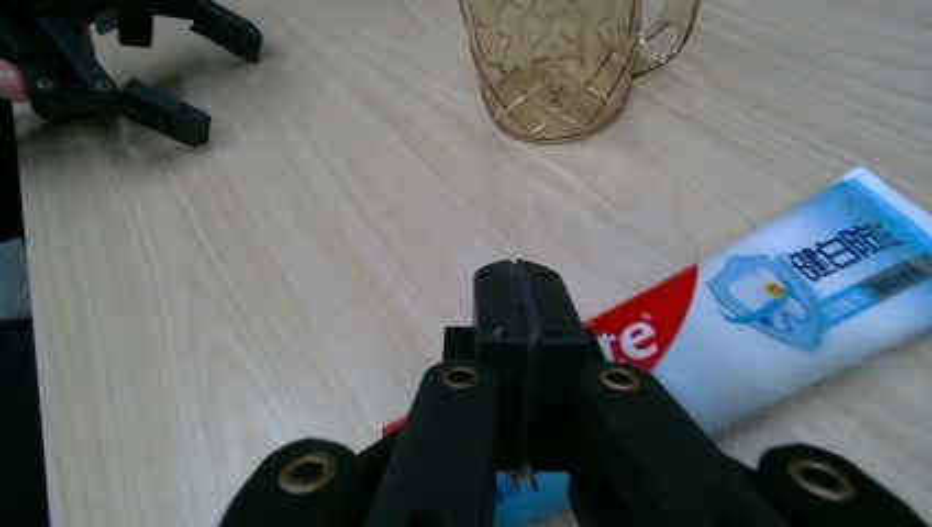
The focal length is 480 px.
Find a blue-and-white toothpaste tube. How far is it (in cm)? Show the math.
Position in the image: (801, 301)
Edges: (741, 239), (820, 378)
Span in the image = sqrt((820 - 741)^2 + (378 - 239)^2) = 160 px
Actual span: about 4.4 cm
Depth = focal length * actual span / span in the image = 480 * 4.4 / 160 = 13.2 cm
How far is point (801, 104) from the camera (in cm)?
20.4
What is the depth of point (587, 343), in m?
0.08
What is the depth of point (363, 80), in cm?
28.0
